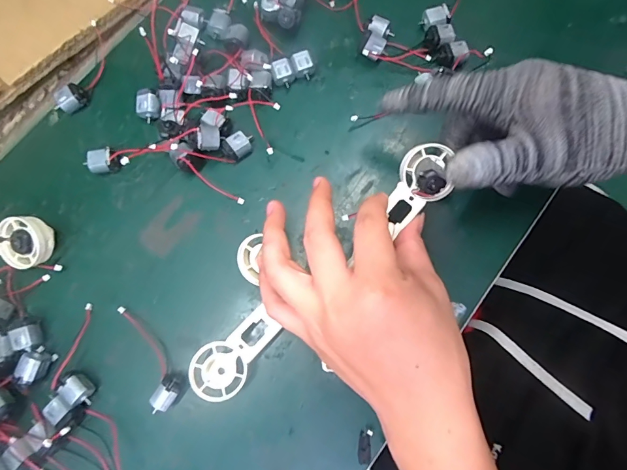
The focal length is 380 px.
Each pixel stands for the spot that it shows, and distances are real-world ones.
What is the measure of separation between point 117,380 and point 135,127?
0.21 metres

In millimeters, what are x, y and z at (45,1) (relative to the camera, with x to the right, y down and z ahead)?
(-243, -211, 347)

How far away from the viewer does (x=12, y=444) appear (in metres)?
0.28

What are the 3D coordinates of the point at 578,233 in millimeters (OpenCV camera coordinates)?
(314, -2, 454)

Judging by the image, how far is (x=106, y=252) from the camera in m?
0.32

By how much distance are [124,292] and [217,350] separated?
9.5 cm

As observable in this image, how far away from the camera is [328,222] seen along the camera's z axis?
0.25m

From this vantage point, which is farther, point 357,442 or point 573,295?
point 573,295

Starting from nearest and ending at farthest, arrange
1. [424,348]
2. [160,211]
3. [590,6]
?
[424,348] → [160,211] → [590,6]

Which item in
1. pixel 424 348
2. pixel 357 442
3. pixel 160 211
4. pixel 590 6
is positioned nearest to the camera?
pixel 424 348

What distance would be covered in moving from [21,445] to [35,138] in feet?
0.81

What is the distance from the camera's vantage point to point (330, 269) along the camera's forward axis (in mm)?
231

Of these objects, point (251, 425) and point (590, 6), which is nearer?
point (251, 425)

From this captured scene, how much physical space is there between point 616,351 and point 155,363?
41.1 cm

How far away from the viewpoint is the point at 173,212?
32.7cm

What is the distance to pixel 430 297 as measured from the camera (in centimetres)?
23.1

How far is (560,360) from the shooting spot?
1.227ft

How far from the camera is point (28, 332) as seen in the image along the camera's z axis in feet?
0.96

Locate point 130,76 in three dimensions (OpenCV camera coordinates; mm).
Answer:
(-167, -145, 350)

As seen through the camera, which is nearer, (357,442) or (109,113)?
(357,442)

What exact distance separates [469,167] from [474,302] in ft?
0.43

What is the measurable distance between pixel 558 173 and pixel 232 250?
0.790ft

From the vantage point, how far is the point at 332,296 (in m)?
0.23
